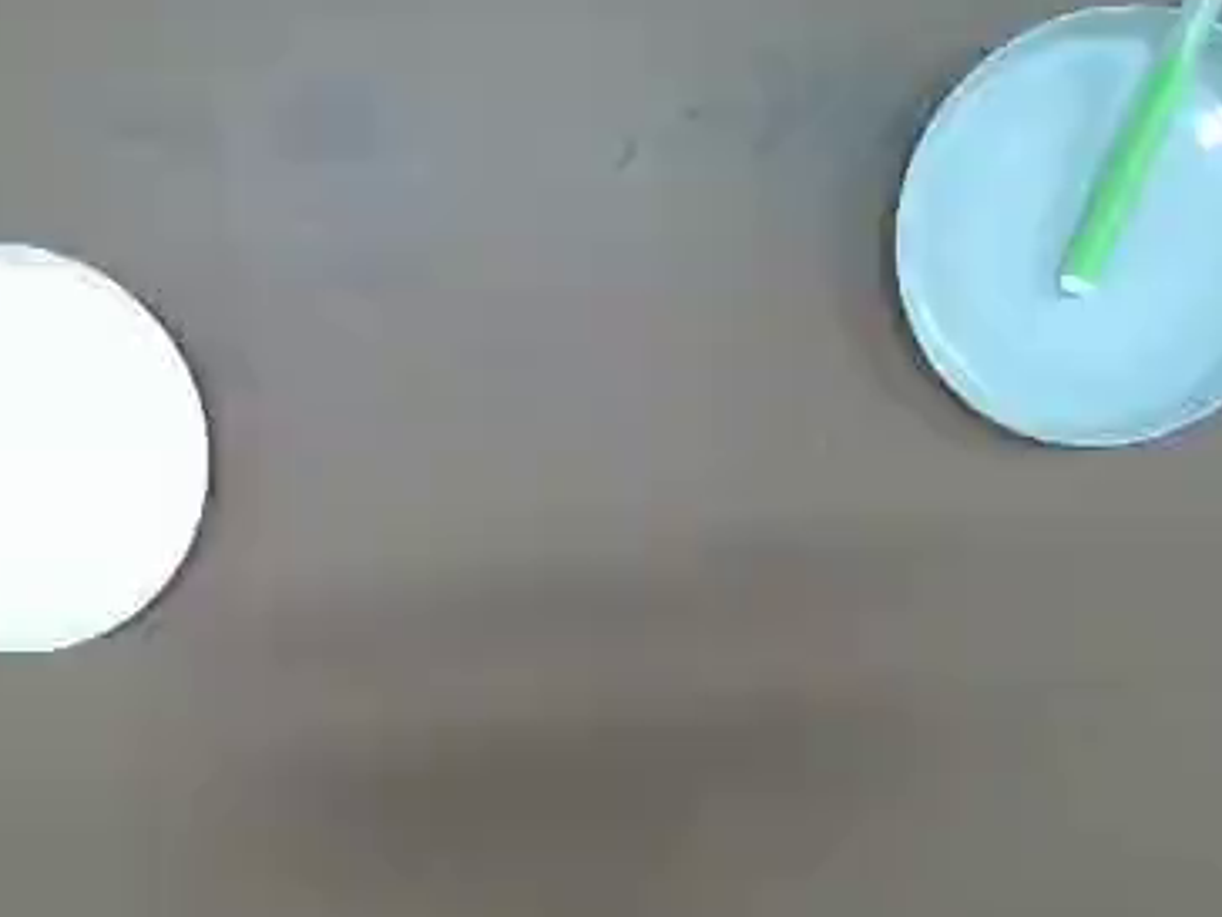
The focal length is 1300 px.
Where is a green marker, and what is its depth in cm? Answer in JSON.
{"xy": [1146, 136], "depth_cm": 54.6}
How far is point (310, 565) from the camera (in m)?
0.608
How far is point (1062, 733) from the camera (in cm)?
61.3
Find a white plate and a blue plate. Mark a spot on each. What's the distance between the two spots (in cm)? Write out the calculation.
White plate: at (8, 445), depth ≈ 59.9 cm
Blue plate: at (1002, 260), depth ≈ 57.0 cm
Gap across the image ≈ 45.4 cm
Depth gap = 59.9 − 57.0 = 2.9 cm
Total distance = √(gap across the image² + depth gap²) = √(45.4² + 2.9²) = 45.5 cm
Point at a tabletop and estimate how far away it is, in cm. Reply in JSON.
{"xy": [434, 791], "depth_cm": 62.6}
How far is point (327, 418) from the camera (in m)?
0.596
